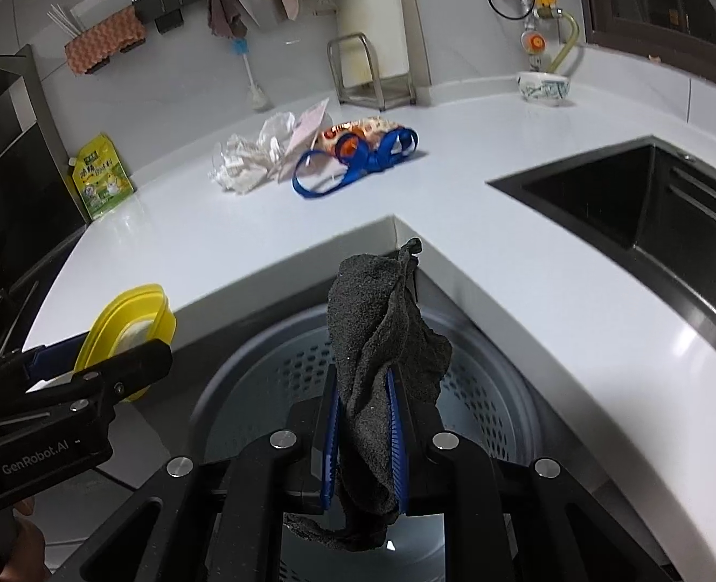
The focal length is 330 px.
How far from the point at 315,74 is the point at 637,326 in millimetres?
801

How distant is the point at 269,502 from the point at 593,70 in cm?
81.5

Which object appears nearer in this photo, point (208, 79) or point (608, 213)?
point (608, 213)

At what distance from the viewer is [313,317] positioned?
29.2cm

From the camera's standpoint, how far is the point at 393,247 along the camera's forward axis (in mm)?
288

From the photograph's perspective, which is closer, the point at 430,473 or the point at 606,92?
the point at 430,473

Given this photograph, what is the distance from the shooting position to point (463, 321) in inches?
10.16

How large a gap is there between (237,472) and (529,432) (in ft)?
0.597

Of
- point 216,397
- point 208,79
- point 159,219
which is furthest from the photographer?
point 208,79

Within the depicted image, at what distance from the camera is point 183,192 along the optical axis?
0.475 meters

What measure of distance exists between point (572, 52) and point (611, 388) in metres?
0.738

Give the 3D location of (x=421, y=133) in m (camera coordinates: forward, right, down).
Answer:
(0.425, 0.088, -0.223)

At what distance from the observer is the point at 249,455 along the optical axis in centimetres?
6.8

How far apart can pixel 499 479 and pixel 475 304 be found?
0.491ft

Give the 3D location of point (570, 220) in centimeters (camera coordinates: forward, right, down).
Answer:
(21.8, 16.6, -5.7)

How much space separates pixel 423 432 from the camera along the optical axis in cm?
7.9

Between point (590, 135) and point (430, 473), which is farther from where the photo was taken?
point (590, 135)

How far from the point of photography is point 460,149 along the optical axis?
0.359m

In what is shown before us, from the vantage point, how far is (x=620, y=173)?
32.8cm

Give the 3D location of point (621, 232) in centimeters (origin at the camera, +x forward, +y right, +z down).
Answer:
(40.0, 42.0, -9.7)

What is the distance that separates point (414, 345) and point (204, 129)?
0.750 metres

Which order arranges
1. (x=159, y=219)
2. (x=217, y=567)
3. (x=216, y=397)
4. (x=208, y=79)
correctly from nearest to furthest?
(x=217, y=567)
(x=216, y=397)
(x=159, y=219)
(x=208, y=79)

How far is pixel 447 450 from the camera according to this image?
0.230 ft
